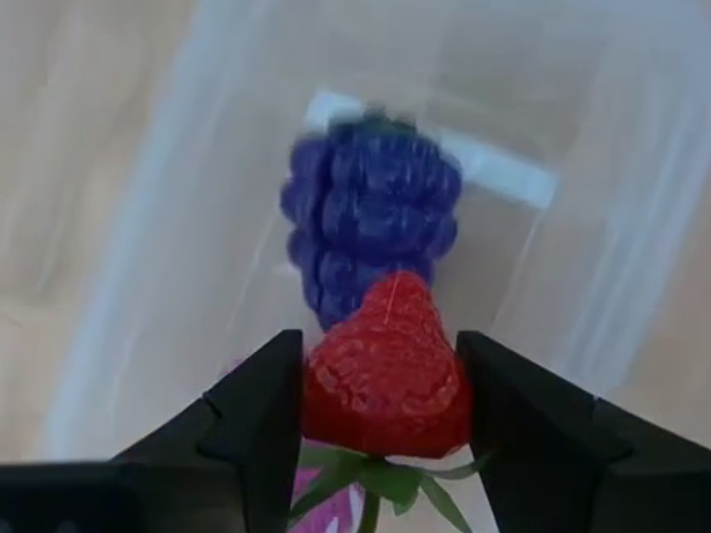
Prompt: Of point <126, 302> and the red strawberry at <387, 374>, which is a longer way from the camera?
Response: Point <126, 302>

Prompt: Find the depth of point <299, 173>. Round it. Say it as you would aloud.
Response: Fourteen centimetres

Prompt: How far is point <612, 101> from the red strawberry at <387, 374>? Round it. Say it as you would aloud.
Response: Twelve centimetres

Prompt: What is the distance between the camera and point <398, 0>? Round it. Say it as you would aloud.
Response: Seventeen centimetres

Prompt: Is distance camera to point <465, 198> smaller than 9.1 centimetres? Reply YES or NO.
Response: NO

Prompt: How far is point <465, 198> to point <398, 0>? Round it. Say it as you would aloud.
Response: Seven centimetres

Prompt: How far are point <126, 302> and point <152, 246> from each other? Round it. Say it as you would aloud.
Response: Two centimetres

Prompt: how far away is point <450, 0> from the camera in this shot
Round it. Say it as you would aloud.
Response: Seventeen centimetres

